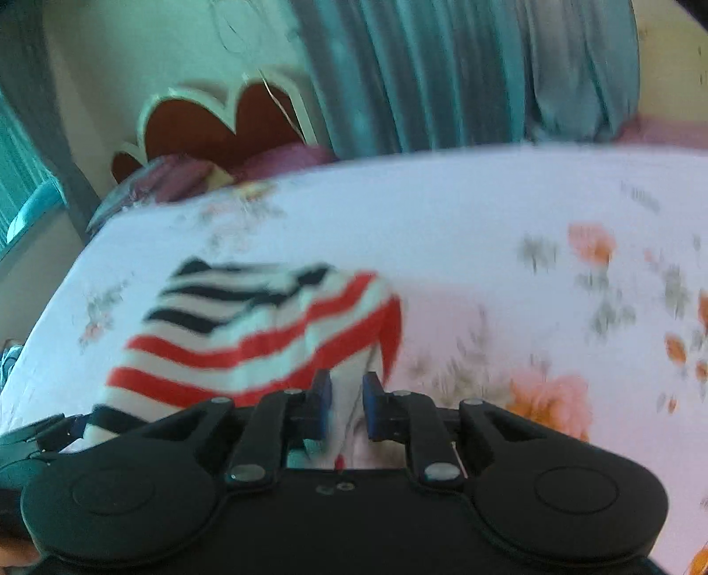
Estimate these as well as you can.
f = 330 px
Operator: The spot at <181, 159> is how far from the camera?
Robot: ~135.0 centimetres
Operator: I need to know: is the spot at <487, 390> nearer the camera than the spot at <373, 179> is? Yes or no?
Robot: yes
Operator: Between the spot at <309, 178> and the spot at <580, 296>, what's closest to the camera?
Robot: the spot at <580, 296>
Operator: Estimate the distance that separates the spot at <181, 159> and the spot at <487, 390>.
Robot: ~165.0 centimetres
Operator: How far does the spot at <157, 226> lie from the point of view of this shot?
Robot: ~53.9 centimetres
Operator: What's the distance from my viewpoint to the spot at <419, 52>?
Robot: ~104.5 centimetres
